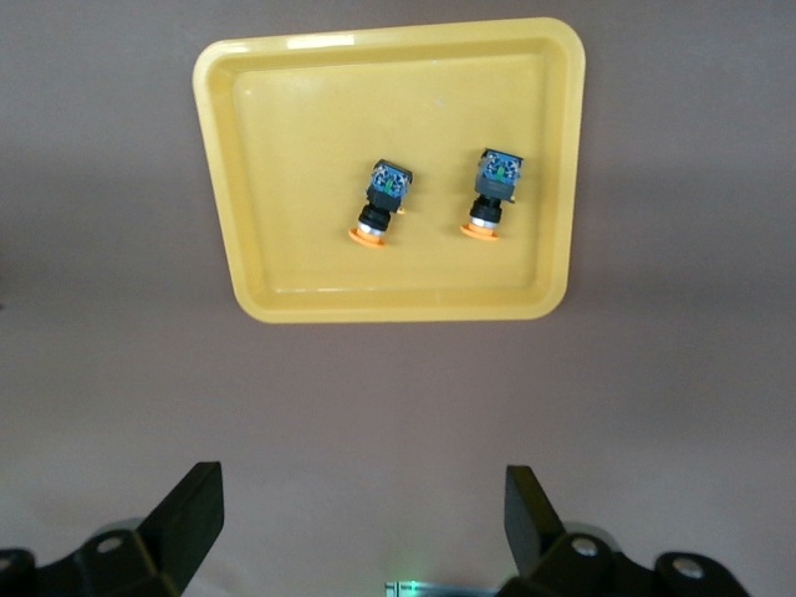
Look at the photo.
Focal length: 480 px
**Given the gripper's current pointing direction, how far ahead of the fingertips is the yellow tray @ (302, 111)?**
I'd say 313 millimeters.

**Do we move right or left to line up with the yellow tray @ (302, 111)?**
Pretty sure it's left.

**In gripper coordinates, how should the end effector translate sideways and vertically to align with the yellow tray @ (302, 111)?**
Move the gripper 79 millimeters to the left and 203 millimeters up.

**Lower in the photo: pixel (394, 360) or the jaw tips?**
The jaw tips are lower in the photo.

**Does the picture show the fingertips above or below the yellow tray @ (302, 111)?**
In the picture, the fingertips are below the yellow tray @ (302, 111).

